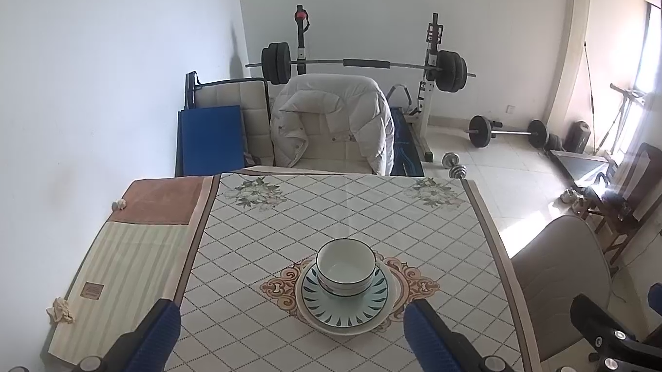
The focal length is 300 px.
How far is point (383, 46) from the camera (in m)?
2.094
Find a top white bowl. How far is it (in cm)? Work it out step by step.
Location: (346, 260)
Opposite edges: (316, 267), (375, 267)
Size in the image = 375 - 316 = 59 px
True size: about 11.1 cm
Distance from the camera = focal length * true size / size in the image = 300 * 11.1 / 59 = 56.4 cm
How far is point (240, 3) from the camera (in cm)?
195.6
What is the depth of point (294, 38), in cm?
214.4
